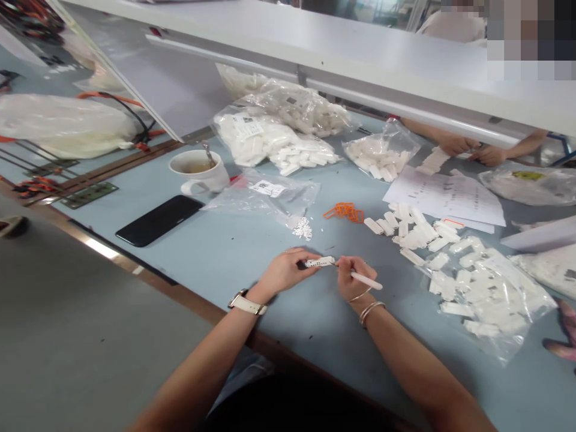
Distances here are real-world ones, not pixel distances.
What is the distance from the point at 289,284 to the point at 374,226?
24.7 centimetres

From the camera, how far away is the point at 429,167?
50.5 centimetres

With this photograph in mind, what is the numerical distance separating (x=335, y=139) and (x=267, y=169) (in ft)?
0.985

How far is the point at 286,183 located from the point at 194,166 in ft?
0.707

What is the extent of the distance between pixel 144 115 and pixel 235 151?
0.405 m

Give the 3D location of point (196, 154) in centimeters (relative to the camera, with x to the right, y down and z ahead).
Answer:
(-20.0, -18.8, 50.6)

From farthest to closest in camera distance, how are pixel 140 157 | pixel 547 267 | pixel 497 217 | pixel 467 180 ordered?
pixel 140 157 → pixel 467 180 → pixel 497 217 → pixel 547 267

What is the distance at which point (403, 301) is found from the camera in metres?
0.339

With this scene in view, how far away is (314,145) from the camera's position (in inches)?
21.58

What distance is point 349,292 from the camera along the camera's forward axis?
305mm

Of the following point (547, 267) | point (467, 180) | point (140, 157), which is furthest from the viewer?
point (140, 157)

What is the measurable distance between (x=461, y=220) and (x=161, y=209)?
727mm

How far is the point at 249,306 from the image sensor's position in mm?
322

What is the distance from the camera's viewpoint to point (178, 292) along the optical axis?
424 millimetres

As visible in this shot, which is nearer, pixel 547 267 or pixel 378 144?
pixel 547 267

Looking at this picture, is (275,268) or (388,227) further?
(388,227)

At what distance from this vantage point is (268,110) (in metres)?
0.585

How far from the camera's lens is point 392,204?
17.46 inches

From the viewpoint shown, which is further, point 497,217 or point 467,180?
point 467,180

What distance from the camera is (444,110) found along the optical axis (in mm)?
157

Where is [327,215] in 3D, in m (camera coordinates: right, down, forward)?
(0.099, -0.003, 0.470)

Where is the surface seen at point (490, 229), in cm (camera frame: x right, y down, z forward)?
(51.3, 4.6, 37.3)

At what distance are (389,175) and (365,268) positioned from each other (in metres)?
0.379
